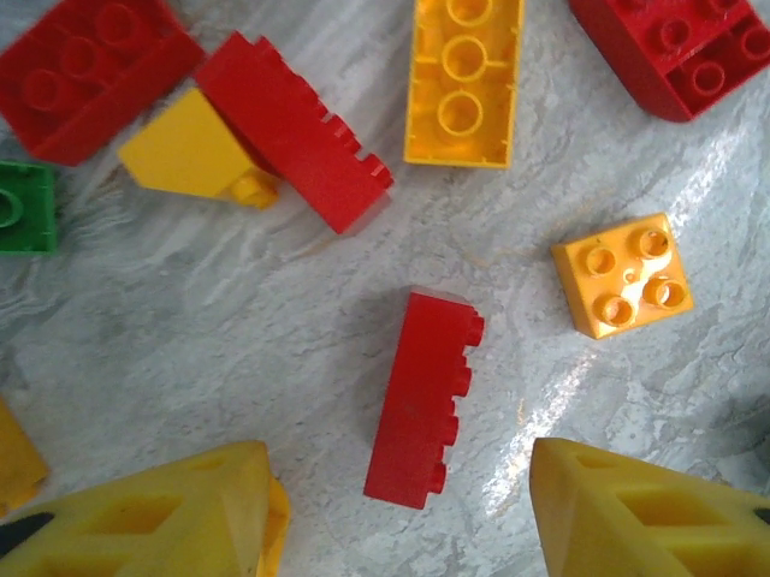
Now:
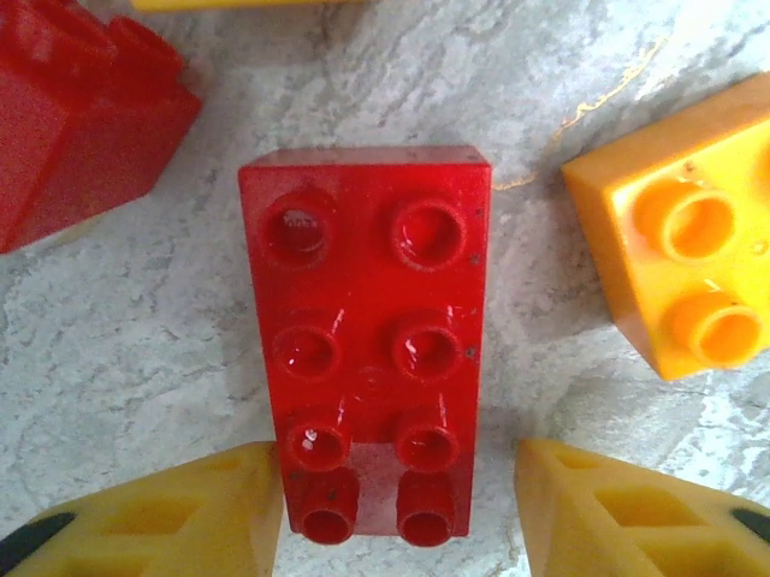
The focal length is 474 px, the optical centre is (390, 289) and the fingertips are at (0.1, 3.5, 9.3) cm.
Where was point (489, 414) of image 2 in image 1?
[508, 380]
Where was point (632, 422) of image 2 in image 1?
[588, 395]
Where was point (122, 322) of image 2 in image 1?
[318, 302]
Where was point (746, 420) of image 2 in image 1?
[652, 400]
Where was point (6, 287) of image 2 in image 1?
[265, 275]
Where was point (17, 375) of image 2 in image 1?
[247, 327]
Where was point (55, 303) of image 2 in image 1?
[287, 287]
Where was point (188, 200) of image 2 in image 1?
[372, 242]
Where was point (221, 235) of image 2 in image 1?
[385, 261]
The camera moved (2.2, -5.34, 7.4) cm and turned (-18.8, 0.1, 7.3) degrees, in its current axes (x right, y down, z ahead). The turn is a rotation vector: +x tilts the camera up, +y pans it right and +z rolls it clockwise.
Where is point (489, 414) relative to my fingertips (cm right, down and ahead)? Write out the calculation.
Match in image 1: (508, 380)
Lens distortion: small
With the camera's turn undone = (508, 380) rotated by (18.8, -0.1, -7.3) degrees = (507, 208)
Shift in y = 208 - 414 = -206 px
Pixels from centre = 208 - 289 = -81 px
Depth = (focal length · move down - pixels from centre · move ahead) / shift = (474 · (-5.34) - (-81) · 7.4) / (-206) = (-2531.16 - (-599.4)) / (-206) = -1931.76 / (-206) = 9.4 cm
Right of the camera = (x - centre x) · depth / focal length = (489 - 390) · 9.4 / 474 = 2.0 cm
Down from the camera = (y - centre y) · depth / focal length = (414 - 289) · 9.4 / 474 = 2.5 cm
Offset = (right, down, depth) - fingertips = (2.0, 2.5, 9.4) - (0.1, 3.5, 9.3) = (1.9, -1.0, 0.1) cm
Between the fingers? maybe
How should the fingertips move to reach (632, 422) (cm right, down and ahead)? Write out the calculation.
Match in image 1: (588, 395)
Lens distortion: small
With the camera's turn undone = (588, 395) rotated by (18.8, -0.1, -7.3) degrees = (587, 212)
Shift in y = 212 - 422 = -210 px
Pixels from centre = 212 - 289 = -77 px
Depth = (focal length · move down - pixels from centre · move ahead) / shift = (474 · (-5.34) - (-77) · 7.4) / (-210) = (-2531.16 - (-569.8)) / (-210) = -1961.36 / (-210) = 9.3 cm
Right of the camera = (x - centre x) · depth / focal length = (632 - 390) · 9.3 / 474 = 4.7 cm
Down from the camera = (y - centre y) · depth / focal length = (422 - 289) · 9.3 / 474 = 2.6 cm
Offset = (right, down, depth) - fingertips = (4.7, 2.6, 9.3) - (0.1, 3.5, 9.3) = (4.6, -0.9, 0.0) cm
Between the fingers? maybe
